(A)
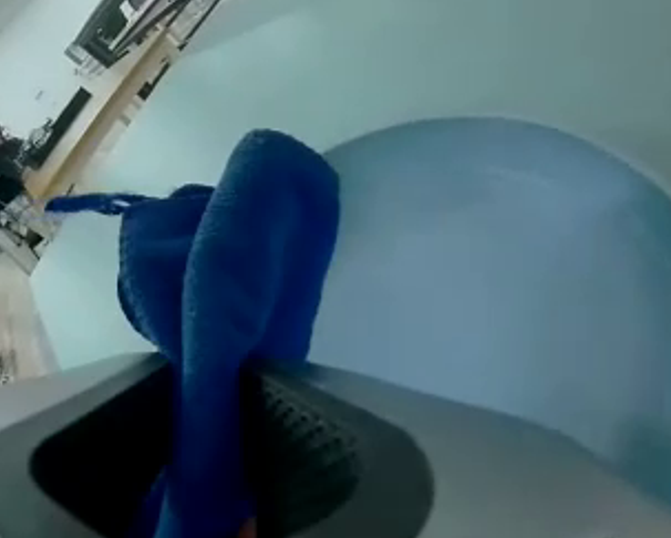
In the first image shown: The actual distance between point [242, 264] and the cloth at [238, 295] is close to one centimetre.
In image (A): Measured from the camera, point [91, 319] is twenty-seven centimetres away.
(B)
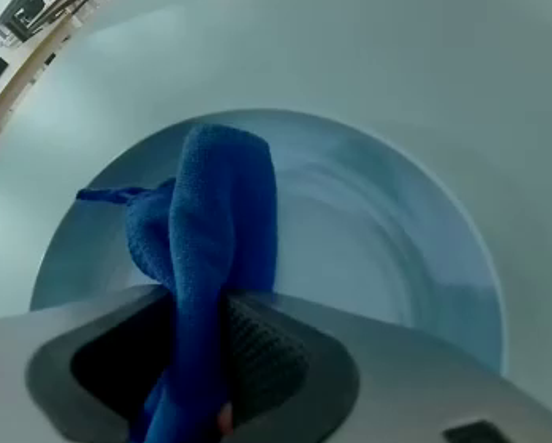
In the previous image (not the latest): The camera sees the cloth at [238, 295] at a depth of ten centimetres.
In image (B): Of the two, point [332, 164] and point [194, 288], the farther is point [332, 164].
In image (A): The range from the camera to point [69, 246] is thirty-eight centimetres.
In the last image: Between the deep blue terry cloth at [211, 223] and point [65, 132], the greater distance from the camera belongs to point [65, 132].
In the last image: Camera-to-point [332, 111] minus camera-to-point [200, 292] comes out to five centimetres.
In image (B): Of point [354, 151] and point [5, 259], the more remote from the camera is point [5, 259].
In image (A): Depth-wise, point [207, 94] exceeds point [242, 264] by twenty-seven centimetres.
